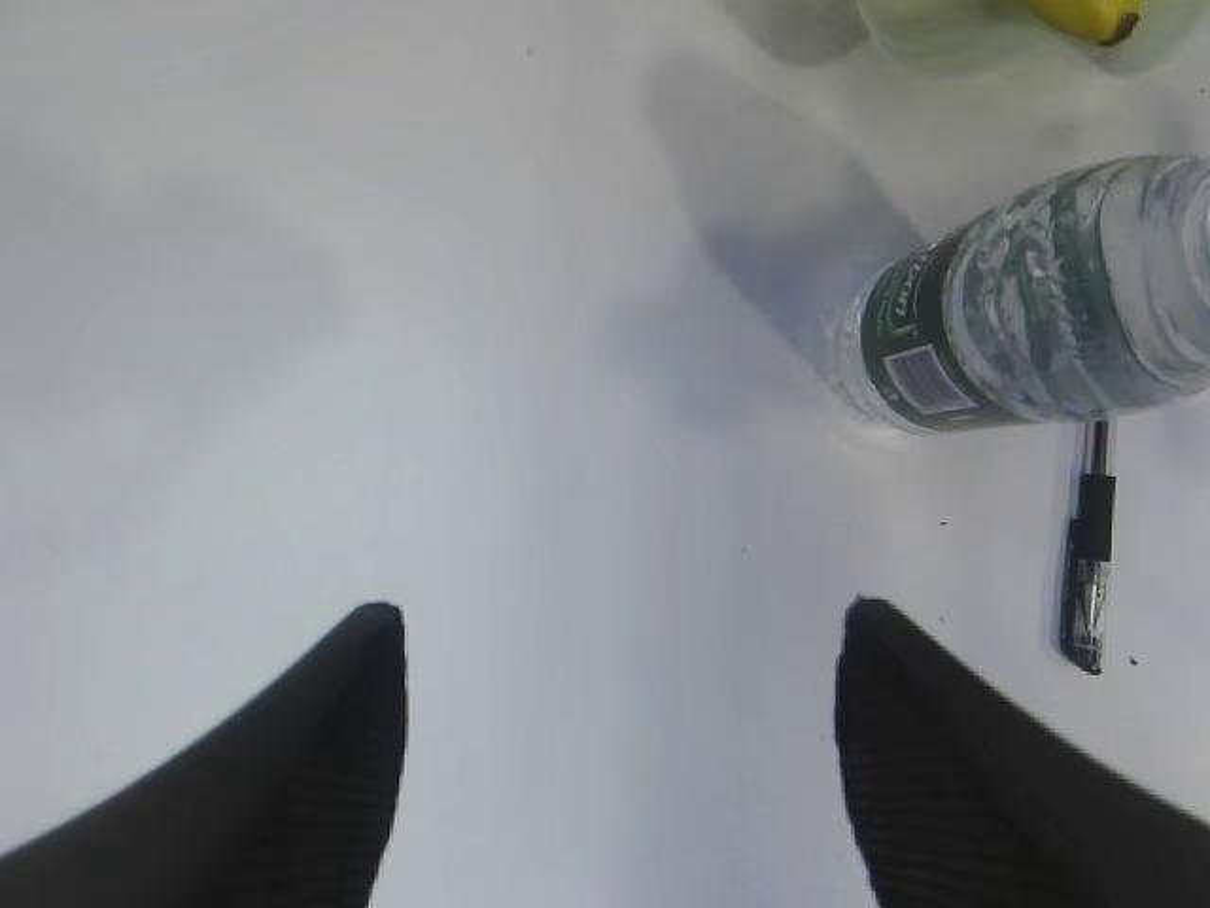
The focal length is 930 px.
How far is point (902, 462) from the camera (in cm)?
32.4
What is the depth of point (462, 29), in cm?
31.2
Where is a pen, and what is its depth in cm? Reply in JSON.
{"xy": [1089, 534], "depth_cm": 32.7}
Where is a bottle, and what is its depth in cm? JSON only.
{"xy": [1061, 307], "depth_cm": 20.7}
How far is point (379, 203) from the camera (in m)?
0.304
